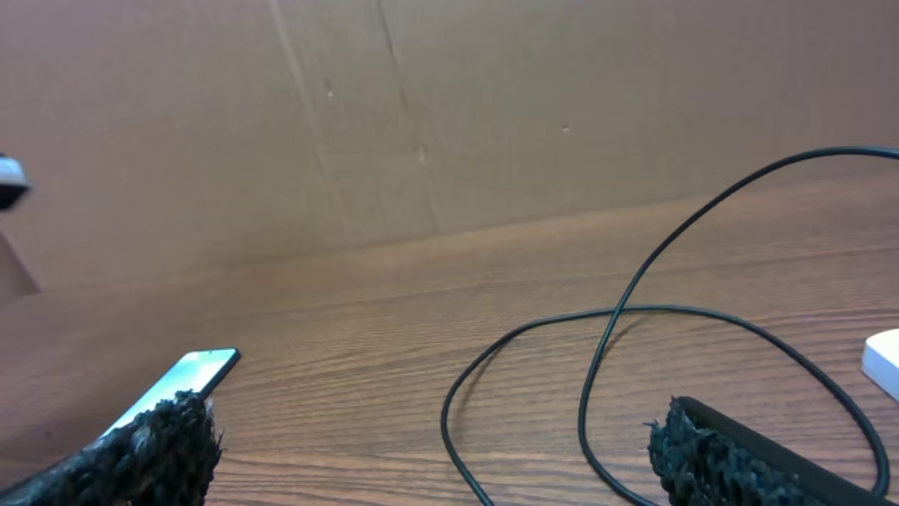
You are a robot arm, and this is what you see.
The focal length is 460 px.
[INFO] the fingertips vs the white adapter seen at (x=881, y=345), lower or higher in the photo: lower
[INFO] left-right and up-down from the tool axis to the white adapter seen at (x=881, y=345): 26.5 cm to the right, 9.5 cm down
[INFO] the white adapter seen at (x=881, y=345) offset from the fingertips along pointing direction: 15.7 cm
